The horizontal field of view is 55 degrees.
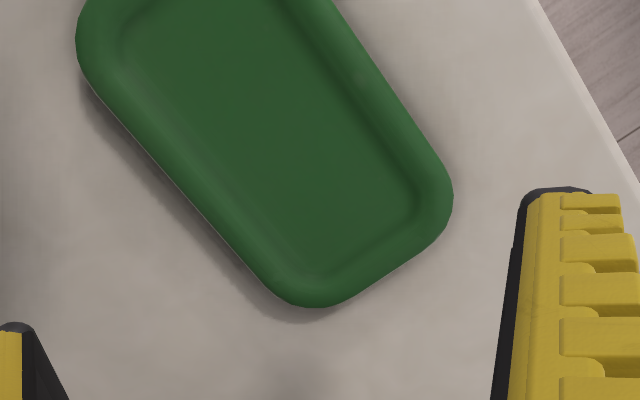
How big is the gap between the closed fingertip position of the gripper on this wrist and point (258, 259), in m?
0.14

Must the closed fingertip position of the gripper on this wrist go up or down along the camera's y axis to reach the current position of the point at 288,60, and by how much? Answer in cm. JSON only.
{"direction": "up", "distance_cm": 8.1}

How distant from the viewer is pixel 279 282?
278 mm

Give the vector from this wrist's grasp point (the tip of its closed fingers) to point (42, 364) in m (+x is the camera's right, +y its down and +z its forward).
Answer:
(-0.050, 0.009, -0.011)

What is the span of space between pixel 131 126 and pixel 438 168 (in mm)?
129

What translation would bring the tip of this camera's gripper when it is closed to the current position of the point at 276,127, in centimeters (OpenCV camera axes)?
(-1.1, -5.5, 11.8)

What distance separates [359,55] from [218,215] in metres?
0.09

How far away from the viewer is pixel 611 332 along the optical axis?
0.08 metres

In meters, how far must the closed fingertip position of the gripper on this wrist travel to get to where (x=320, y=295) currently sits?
0.14

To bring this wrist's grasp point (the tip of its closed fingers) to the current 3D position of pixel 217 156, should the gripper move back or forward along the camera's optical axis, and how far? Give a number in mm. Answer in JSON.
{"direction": "forward", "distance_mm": 121}

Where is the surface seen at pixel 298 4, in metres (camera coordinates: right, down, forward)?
(-0.008, -0.075, 0.235)

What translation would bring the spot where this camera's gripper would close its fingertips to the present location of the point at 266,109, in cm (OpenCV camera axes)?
(-1.5, -6.3, 11.5)

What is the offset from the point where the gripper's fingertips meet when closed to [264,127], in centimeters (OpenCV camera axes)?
(-1.6, -5.5, 11.8)

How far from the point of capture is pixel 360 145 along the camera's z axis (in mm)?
261

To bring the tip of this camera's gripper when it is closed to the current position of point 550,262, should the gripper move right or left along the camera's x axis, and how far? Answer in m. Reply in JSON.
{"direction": "right", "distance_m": 0.046}

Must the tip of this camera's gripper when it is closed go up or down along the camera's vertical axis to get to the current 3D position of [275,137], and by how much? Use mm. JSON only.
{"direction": "up", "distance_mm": 51}

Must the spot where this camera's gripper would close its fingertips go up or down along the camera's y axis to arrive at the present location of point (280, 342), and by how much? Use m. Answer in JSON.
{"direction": "down", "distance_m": 0.050}

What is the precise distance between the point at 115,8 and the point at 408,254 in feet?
0.52

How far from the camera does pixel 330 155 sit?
262mm

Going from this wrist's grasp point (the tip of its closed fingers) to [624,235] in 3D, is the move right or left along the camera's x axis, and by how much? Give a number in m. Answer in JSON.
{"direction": "right", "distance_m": 0.059}
